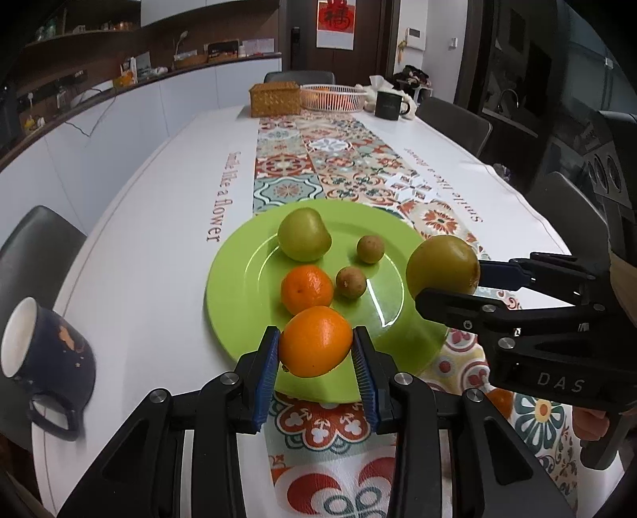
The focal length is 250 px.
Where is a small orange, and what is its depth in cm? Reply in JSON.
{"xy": [315, 342], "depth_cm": 9.8}
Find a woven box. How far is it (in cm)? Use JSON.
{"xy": [270, 99], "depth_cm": 59.8}
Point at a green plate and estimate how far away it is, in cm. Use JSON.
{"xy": [249, 268], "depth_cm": 21.8}
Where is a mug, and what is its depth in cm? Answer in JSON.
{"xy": [388, 101], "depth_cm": 63.0}
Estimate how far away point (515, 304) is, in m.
0.21
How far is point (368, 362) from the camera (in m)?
0.09
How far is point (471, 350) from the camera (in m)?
0.18
